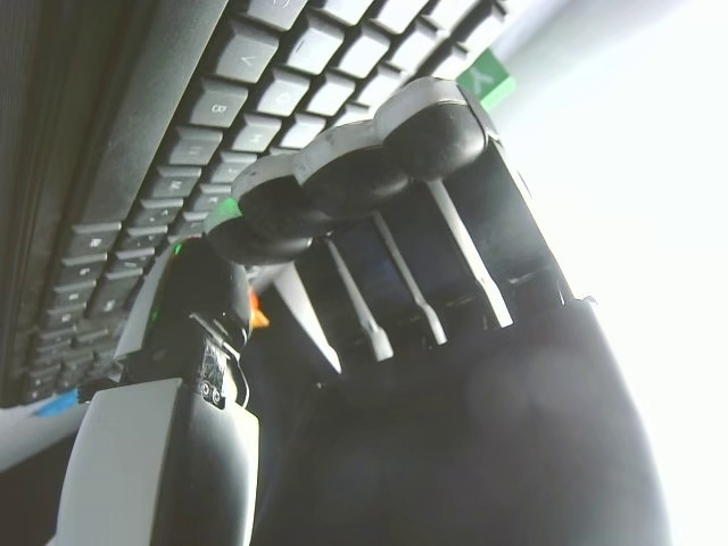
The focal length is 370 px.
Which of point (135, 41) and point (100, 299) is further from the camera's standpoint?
point (100, 299)

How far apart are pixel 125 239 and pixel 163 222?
0.016 metres

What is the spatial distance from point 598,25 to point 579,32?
0.014m

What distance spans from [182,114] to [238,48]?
0.089ft

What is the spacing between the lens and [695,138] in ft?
0.991

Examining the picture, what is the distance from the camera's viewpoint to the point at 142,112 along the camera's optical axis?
102mm

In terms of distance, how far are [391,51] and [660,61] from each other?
0.930 feet

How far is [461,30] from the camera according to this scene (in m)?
0.144

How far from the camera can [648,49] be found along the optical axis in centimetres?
29.0

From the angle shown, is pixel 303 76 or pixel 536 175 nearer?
pixel 303 76

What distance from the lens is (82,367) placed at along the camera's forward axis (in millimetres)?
261

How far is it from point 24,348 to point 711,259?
0.505 m

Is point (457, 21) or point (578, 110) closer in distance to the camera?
point (457, 21)

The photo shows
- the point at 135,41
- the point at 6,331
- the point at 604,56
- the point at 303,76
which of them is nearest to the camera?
the point at 135,41

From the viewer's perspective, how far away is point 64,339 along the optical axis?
20.6cm

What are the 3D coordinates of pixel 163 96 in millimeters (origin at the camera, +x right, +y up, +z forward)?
(-61, 53, 101)

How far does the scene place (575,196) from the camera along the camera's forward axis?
0.347m

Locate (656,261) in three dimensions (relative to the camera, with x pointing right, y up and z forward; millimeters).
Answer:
(246, 27, 343)

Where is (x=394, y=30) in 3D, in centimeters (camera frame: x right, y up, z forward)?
(0.2, 8.5, 12.3)

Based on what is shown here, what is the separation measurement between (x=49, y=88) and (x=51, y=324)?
5.47 inches

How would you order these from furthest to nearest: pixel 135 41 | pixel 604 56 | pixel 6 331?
1. pixel 604 56
2. pixel 6 331
3. pixel 135 41

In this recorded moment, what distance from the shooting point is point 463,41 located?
14.7 cm

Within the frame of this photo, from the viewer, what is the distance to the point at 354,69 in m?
0.129
